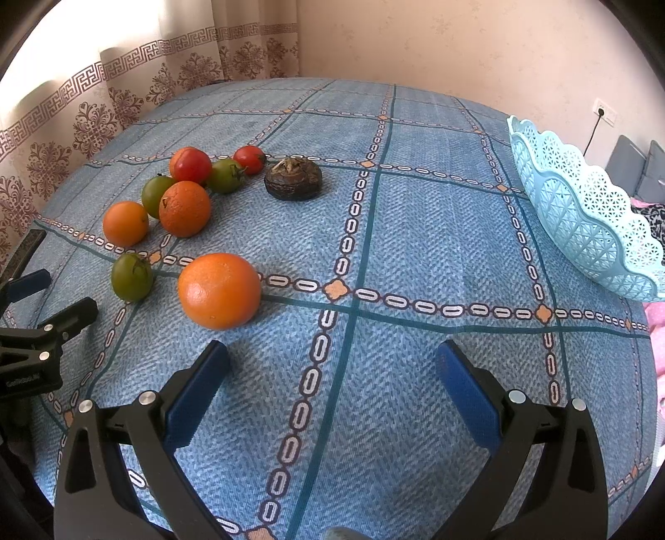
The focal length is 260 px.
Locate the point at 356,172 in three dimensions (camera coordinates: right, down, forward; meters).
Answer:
(0.022, -0.082, 0.198)

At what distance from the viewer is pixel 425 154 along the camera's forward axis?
216 millimetres

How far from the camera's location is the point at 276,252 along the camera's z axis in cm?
14.9

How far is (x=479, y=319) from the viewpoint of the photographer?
0.387 feet

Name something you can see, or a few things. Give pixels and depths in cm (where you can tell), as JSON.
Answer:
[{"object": "tablecloth", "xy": [416, 233], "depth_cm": 15.7}, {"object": "lattice basket", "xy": [582, 216]}]

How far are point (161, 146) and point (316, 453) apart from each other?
14.25 inches

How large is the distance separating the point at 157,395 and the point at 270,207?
14.1 centimetres

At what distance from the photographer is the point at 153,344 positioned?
0.11 metres

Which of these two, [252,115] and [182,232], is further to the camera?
[252,115]

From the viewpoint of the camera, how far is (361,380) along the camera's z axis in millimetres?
106

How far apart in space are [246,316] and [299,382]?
0.04 metres

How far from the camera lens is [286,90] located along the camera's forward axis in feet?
1.18

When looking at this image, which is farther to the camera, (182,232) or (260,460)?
(182,232)

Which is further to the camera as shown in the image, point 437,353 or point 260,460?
point 437,353

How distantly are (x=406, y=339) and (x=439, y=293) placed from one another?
3.4 centimetres

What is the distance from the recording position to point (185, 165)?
14.8 centimetres

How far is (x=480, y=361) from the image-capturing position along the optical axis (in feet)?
0.34

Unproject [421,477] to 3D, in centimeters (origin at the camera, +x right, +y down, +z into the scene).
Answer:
(3.9, 8.6, 7.6)
